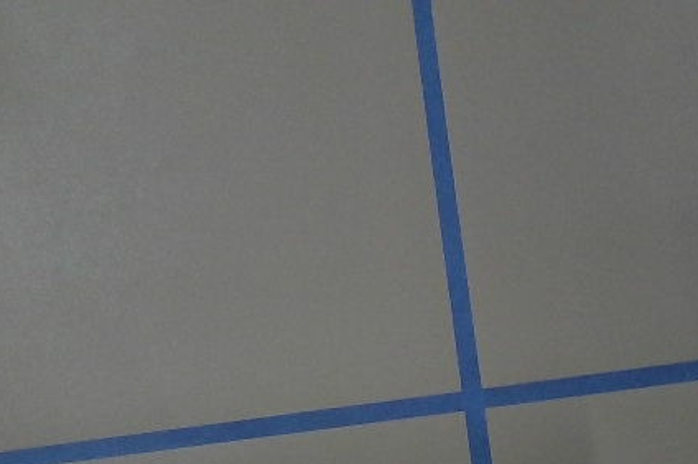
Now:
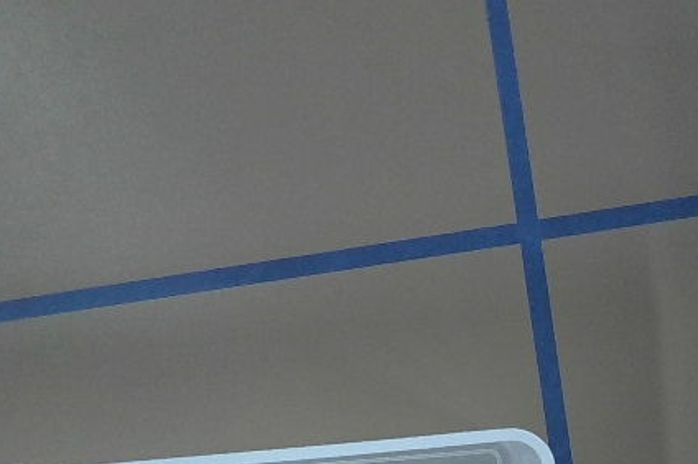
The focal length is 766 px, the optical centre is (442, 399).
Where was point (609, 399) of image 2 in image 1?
out of view
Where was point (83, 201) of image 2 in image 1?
[50, 363]
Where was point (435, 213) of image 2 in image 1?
[383, 380]
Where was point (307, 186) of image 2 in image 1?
[262, 353]
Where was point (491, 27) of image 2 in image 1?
[440, 208]
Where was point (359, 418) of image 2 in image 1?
out of view
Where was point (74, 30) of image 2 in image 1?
[53, 205]
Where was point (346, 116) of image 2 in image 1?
[302, 288]
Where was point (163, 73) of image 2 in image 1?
[133, 245]
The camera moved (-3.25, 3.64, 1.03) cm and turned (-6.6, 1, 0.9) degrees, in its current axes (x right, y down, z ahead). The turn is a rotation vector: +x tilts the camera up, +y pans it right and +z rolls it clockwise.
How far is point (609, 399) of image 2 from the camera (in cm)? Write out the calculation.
Match in image 1: out of view, so can't triangulate
Estimated depth ≈ 36.3 cm
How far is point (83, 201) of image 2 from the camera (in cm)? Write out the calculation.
Match in image 1: (50, 363)
Lens distortion: small
Without the rotation = (50, 363) rotated by (6.6, -1, -0.9) degrees = (27, 279)
Parallax in y = 279 - 201 = 78 px
Pixels from centre = 279 - 399 = -120 px
Depth = (focal length × move down - pixels from centre × move ahead) / parallax = (766 × 3.64 - (-120) × 1.03) / 78 = (2788.24 - (-123.6)) / 78 = 2911.84 / 78 = 37.3 cm
